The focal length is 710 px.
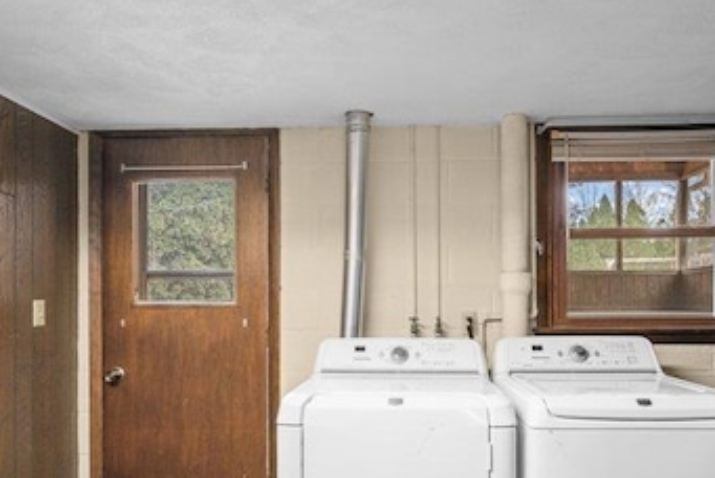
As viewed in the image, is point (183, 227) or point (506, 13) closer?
point (506, 13)

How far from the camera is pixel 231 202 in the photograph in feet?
11.2

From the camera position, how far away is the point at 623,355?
2.79 metres

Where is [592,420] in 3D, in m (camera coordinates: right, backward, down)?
(0.69, -2.02, 0.53)

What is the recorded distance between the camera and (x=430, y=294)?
3267 mm

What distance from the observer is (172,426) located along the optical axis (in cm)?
332

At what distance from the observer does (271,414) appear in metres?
3.28

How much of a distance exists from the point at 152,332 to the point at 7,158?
3.24ft

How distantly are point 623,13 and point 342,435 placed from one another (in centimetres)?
148

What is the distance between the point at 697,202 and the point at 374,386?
1.82 metres

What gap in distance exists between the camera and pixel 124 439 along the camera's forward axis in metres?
3.35

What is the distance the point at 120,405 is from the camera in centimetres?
336

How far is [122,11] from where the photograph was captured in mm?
2122

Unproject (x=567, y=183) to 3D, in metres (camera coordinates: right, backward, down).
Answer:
(0.95, -3.23, -0.25)

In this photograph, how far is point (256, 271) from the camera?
3.35 metres

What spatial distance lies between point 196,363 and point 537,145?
1.88 metres

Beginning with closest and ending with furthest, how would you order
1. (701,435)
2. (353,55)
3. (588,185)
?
(701,435)
(353,55)
(588,185)

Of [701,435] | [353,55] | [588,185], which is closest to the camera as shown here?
[701,435]

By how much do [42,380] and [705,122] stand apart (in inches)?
123

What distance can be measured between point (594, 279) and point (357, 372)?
4.00 ft

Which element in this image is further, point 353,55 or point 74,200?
point 74,200

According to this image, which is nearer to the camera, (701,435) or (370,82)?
(701,435)

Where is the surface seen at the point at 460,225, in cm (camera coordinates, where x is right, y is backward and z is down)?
(48, -329, -6)
